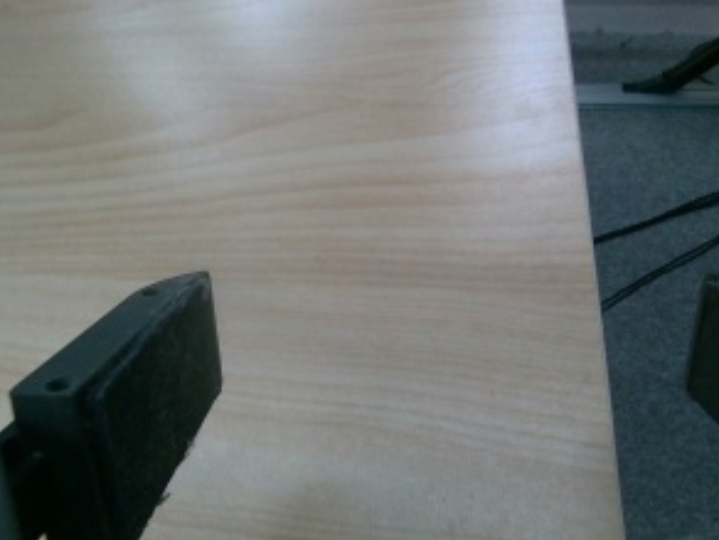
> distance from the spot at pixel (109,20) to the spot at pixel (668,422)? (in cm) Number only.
85.3
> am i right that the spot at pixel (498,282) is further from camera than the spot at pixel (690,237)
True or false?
False
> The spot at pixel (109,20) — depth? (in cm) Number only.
28.6
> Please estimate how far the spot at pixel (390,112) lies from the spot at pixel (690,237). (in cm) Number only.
98.2
